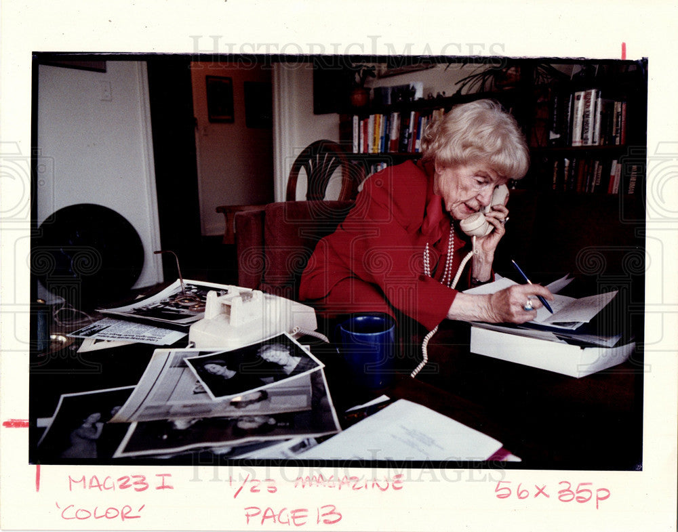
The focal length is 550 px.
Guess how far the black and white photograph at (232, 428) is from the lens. 24.2 inches
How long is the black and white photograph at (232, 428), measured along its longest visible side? 9.8 inches
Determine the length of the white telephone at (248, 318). 6.9 inches
